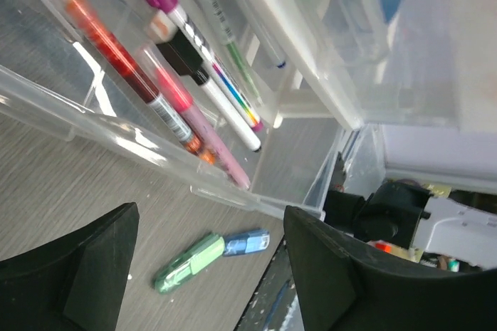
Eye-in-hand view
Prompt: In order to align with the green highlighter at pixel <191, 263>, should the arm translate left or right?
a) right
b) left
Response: b

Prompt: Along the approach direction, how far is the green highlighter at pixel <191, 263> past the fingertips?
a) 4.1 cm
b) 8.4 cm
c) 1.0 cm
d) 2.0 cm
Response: a

